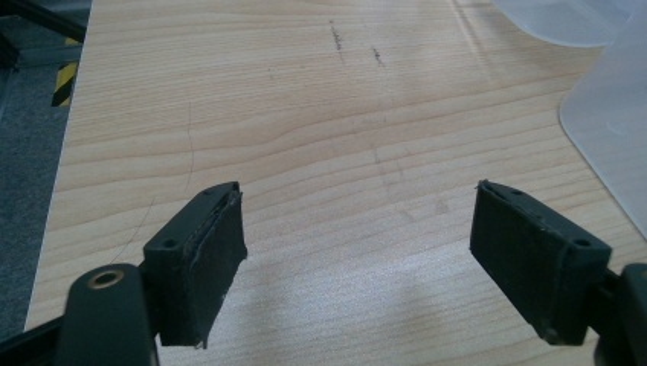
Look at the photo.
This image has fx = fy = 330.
Question: How far back from the lens is pixel x=128, y=138?
Options: 307mm | 163mm
Answer: 163mm

Question: What margin of depth does pixel x=121, y=43 have over pixel x=572, y=110?
Options: 30mm | 46mm
Answer: 30mm

Question: Check if pixel x=527, y=118 is closer to camera than pixel x=295, y=293.
Options: No | Yes
Answer: No

